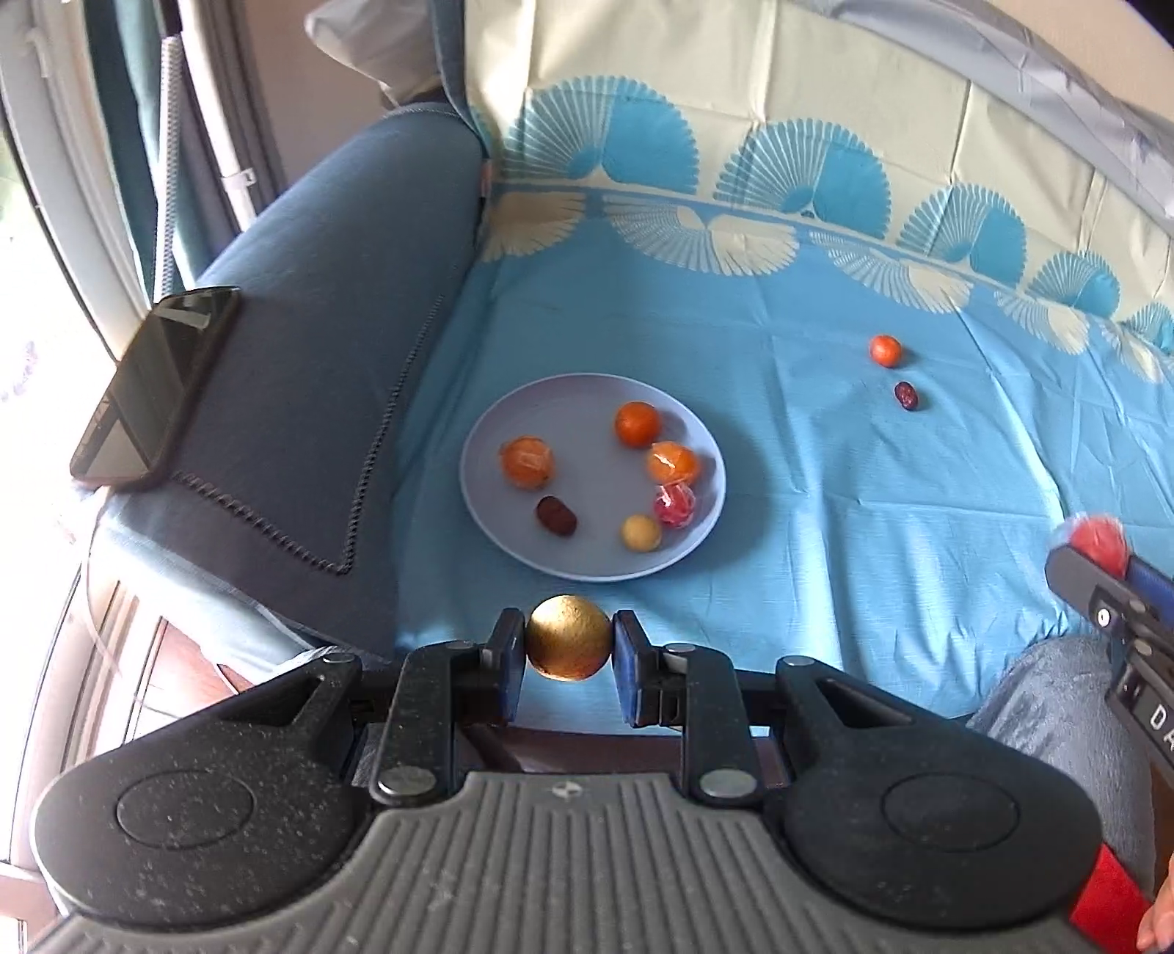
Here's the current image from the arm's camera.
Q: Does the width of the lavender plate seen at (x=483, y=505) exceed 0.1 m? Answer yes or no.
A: yes
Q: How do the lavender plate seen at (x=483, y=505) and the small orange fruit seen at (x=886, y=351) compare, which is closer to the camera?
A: the lavender plate
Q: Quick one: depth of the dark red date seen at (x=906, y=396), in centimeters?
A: 47.0 cm
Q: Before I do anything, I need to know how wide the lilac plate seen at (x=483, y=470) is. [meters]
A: 0.196 m
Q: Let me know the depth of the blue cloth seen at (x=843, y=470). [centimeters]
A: 42.8 cm
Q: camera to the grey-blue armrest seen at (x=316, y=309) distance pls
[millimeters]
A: 331 mm
